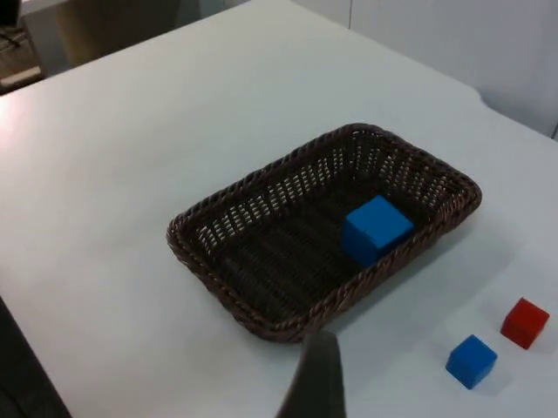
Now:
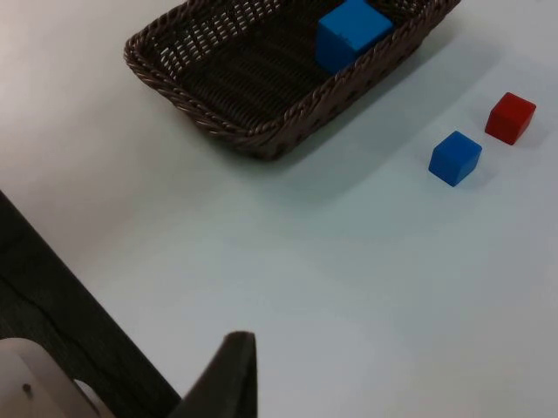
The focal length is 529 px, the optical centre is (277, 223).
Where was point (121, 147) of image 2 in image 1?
[152, 316]
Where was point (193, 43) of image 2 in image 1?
[229, 221]
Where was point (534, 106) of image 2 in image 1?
[547, 315]
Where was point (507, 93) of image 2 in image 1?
[522, 299]
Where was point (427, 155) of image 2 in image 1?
[445, 353]
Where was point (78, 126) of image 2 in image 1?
[114, 290]
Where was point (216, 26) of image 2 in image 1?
[251, 207]
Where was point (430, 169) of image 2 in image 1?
[447, 368]
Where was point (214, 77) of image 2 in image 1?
[246, 252]
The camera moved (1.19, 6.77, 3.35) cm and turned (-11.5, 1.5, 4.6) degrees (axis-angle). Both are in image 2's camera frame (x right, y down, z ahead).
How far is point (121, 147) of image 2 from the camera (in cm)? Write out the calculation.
Match in image 1: (152, 316)
Lens distortion: small
Without the rotation = (152, 316) rotated by (11.5, -1.5, -4.6) degrees = (143, 219)
Shift in y = 219 − 147 = 72 px
Pixels from centre = 219 − 223 = -4 px
Depth = (focal length × move down − pixels from centre × move ahead) ÷ shift = (529 × 6.77 − (-4) × 3.35) ÷ 72 = (3581.33 − (-13.4)) ÷ 72 = 3594.73 ÷ 72 = 49.9 cm
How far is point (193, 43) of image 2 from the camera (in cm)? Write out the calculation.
Match in image 1: (229, 221)
Lens distortion: small
Without the rotation = (229, 221) rotated by (11.5, -1.5, -4.6) degrees = (209, 118)
Shift in y = 118 − 43 = 75 px
Pixels from centre = 118 − 223 = -105 px
Depth = (focal length × move down − pixels from centre × move ahead) ÷ shift = (529 × 6.77 − (-105) × 3.35) ÷ 75 = (3581.33 − (-351.75)) ÷ 75 = 3933.08 ÷ 75 = 52.4 cm
